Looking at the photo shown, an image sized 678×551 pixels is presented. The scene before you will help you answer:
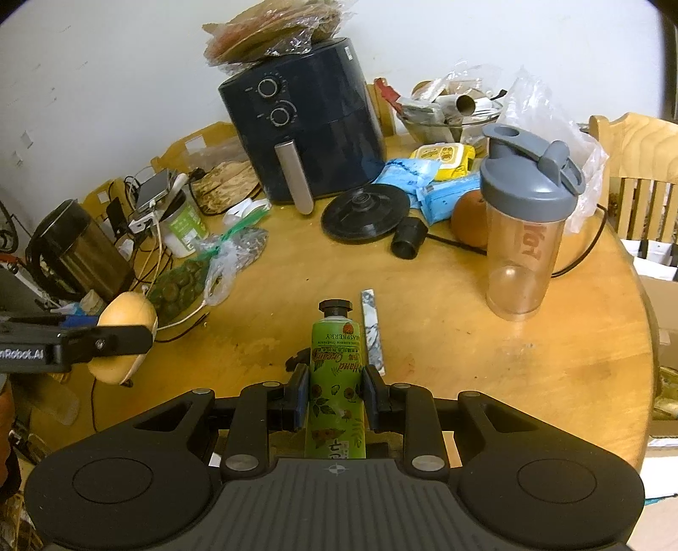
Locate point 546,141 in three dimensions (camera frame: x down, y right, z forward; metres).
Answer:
(-0.129, 0.175, 0.199)

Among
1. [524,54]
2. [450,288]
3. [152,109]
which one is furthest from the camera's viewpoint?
[152,109]

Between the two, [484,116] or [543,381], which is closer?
[543,381]

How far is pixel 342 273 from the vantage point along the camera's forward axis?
1.495 ft

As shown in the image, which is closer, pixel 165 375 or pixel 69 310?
pixel 165 375

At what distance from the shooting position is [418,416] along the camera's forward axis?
0.256 ft

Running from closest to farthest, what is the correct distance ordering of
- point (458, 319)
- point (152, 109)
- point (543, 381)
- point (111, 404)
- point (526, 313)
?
point (543, 381)
point (526, 313)
point (458, 319)
point (111, 404)
point (152, 109)

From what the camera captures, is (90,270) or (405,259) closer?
(405,259)

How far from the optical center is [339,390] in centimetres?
13.4

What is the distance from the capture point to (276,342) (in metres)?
0.411

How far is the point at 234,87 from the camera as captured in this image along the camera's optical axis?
1.428ft

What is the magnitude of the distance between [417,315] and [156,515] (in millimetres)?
360

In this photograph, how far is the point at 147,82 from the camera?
0.735 metres

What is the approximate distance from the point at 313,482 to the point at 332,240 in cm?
47.7

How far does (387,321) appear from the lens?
381 millimetres

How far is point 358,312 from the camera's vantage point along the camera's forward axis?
404 millimetres

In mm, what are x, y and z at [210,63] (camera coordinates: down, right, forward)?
(-387, -208, 395)

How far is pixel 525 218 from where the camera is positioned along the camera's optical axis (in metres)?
0.212

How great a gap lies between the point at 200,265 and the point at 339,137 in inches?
13.06

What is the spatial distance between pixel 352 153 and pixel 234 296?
320 millimetres

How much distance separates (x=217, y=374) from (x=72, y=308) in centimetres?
52.3

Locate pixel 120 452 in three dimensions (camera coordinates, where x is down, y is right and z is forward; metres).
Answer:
(0.033, -0.045, 0.050)

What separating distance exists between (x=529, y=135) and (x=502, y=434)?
0.250 m
